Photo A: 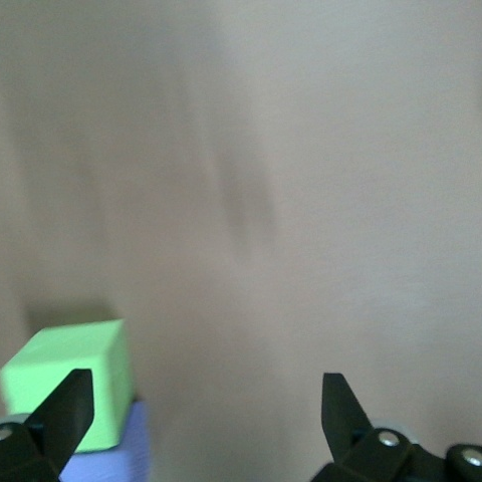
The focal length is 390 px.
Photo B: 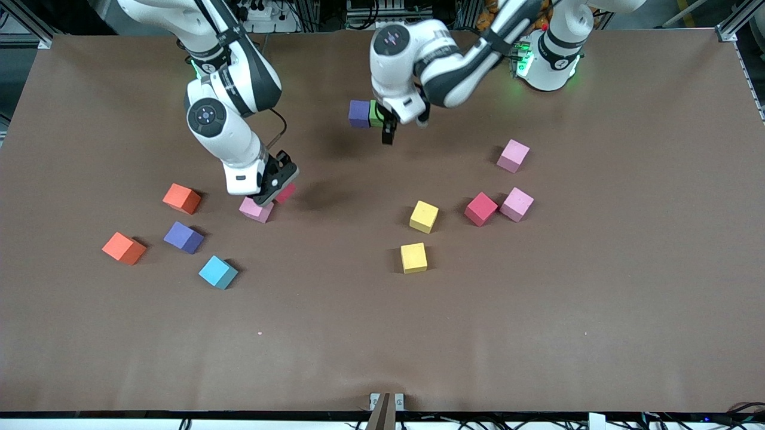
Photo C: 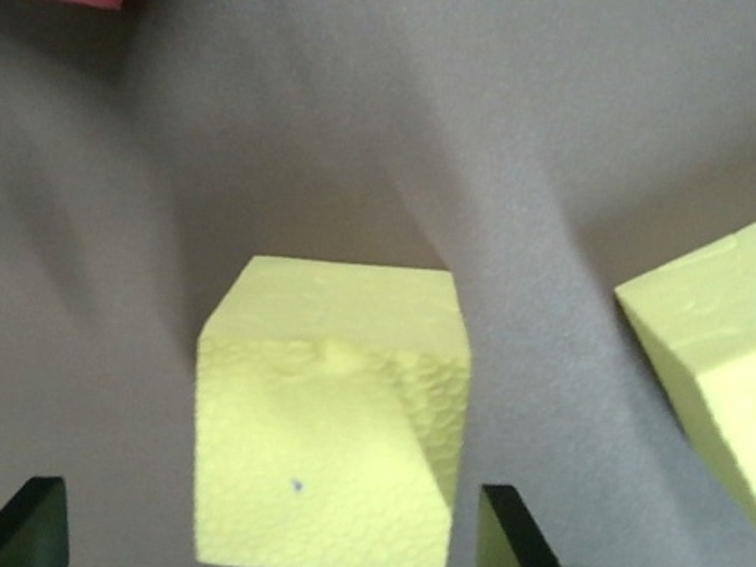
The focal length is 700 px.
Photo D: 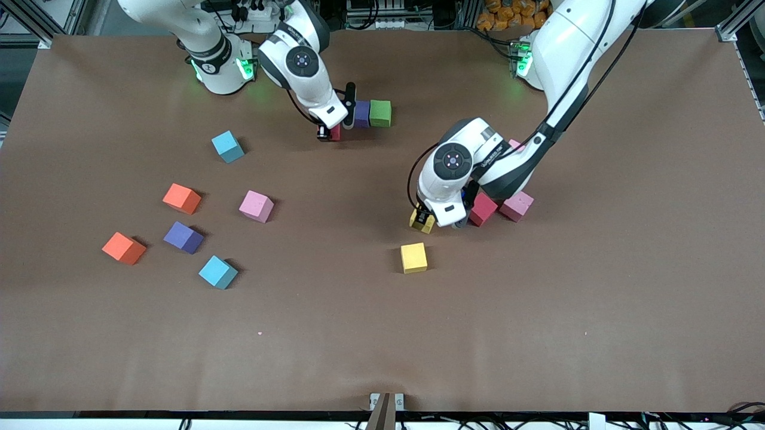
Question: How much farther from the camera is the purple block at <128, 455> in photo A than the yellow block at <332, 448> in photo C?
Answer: 98 mm

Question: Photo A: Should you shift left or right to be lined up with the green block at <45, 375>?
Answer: left

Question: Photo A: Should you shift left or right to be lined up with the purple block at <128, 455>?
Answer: left

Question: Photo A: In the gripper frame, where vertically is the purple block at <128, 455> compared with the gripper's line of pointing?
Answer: 81 mm down

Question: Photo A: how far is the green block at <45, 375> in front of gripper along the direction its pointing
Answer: around 64 mm

